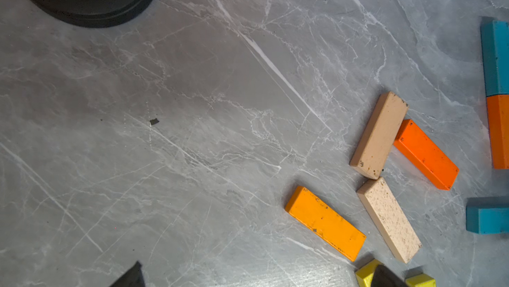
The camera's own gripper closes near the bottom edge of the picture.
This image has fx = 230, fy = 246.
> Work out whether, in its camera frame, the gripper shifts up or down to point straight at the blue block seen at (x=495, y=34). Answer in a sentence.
Go up.
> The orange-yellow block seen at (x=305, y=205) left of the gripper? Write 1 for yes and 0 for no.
0
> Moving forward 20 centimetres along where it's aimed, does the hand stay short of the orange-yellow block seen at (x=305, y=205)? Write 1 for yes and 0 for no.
0
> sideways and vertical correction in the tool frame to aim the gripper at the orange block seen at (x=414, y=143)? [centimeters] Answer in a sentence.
To line the gripper up with the orange block seen at (x=414, y=143) in its own frame, it should move 17.2 centimetres to the right and 2.6 centimetres down.
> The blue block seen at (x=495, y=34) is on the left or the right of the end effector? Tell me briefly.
Right!
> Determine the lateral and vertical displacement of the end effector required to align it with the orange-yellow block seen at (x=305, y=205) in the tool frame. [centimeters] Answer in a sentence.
The gripper should go 4.4 centimetres to the right and 6.0 centimetres down.
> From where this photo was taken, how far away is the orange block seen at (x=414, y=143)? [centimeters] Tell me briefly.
25.9 centimetres.
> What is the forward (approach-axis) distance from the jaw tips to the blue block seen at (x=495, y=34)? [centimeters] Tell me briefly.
Still 26.8 centimetres.
